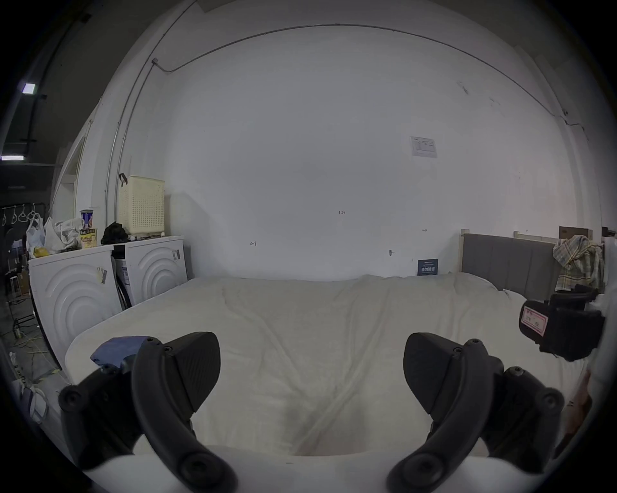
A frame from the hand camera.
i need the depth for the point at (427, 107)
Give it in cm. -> It's roughly 100.7cm from the lens.
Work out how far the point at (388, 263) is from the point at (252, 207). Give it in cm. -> That's roughly 105.1cm.
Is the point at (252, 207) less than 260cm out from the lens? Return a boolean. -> true
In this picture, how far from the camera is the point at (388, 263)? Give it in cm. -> About 120.0cm from the camera.
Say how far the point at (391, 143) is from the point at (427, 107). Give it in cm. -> They're about 57.2cm apart.
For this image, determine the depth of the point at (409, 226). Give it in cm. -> It's 115.6cm away.
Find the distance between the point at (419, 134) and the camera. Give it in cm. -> It's 105.9cm away.
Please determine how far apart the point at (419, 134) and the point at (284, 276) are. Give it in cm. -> Around 150.2cm, point to point.
